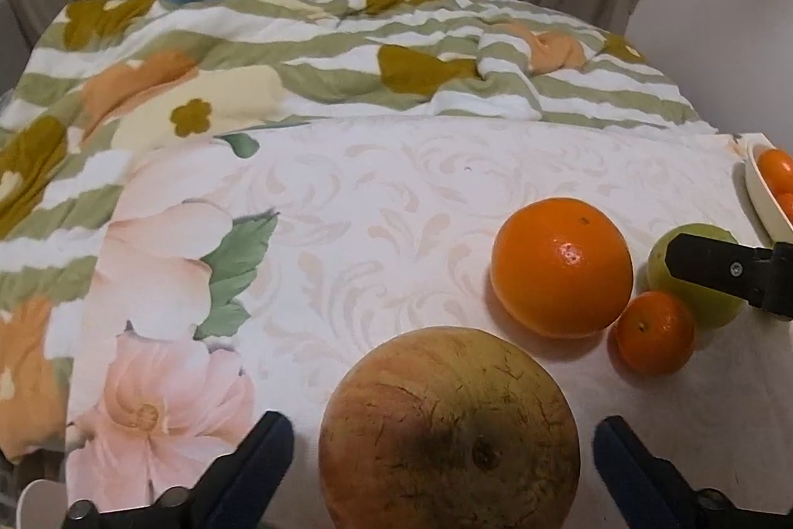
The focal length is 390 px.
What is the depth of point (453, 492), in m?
0.074
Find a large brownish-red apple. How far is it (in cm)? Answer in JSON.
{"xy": [449, 457], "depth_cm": 7.6}
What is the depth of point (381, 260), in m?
0.169
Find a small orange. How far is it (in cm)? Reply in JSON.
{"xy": [561, 269], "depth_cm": 12.9}
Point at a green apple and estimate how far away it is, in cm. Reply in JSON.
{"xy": [716, 309], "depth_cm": 14.7}
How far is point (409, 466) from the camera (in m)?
0.073
